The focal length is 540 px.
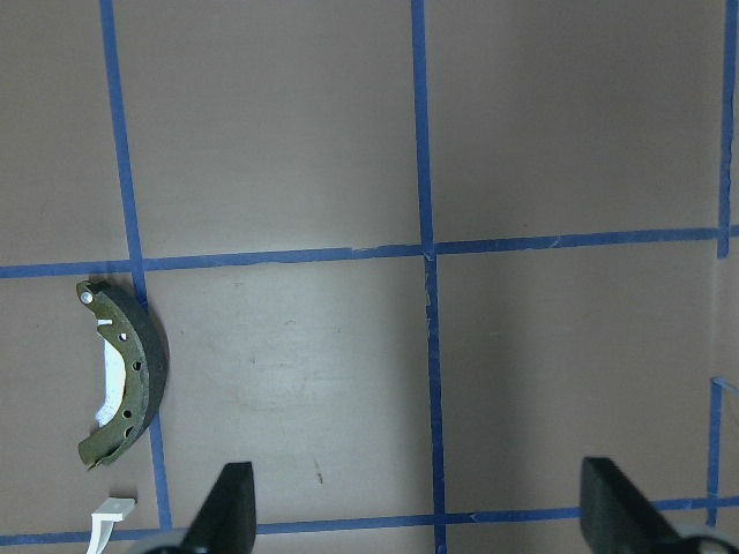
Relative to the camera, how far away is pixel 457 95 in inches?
16.63

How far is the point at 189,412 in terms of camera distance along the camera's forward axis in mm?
459

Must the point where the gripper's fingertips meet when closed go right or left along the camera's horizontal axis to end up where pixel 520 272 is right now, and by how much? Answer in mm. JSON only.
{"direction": "right", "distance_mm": 110}

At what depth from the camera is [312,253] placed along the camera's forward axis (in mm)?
439

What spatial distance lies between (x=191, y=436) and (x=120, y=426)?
5.7cm

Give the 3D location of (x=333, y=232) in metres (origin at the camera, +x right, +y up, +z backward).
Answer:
(-0.032, 0.038, -0.437)

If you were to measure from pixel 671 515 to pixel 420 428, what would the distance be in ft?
0.781

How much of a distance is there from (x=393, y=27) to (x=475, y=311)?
0.235 meters

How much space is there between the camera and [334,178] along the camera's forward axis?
1.415ft

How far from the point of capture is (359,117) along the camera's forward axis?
1.393ft

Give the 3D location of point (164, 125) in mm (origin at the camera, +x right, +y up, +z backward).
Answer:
(-165, 122, -425)

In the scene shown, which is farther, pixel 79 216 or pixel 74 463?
pixel 74 463

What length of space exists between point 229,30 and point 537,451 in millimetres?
430

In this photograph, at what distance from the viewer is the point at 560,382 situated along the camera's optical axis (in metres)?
0.456

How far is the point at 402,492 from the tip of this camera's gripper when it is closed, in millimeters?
336

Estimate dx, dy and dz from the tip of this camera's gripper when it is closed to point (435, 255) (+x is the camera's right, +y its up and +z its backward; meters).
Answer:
(0.040, 0.077, -0.280)

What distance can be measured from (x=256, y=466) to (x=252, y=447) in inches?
0.73

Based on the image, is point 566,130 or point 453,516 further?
point 453,516

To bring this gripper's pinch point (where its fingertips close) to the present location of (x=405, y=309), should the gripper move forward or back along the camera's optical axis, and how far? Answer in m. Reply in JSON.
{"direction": "forward", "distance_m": 0.287}

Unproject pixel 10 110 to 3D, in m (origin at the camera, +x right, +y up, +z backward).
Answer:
(-0.287, 0.134, -0.423)

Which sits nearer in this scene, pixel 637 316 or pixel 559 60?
pixel 559 60

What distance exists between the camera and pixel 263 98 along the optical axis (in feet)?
1.386

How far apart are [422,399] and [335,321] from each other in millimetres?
100

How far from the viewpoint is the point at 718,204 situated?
1.429 feet

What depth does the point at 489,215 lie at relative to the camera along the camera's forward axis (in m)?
0.436
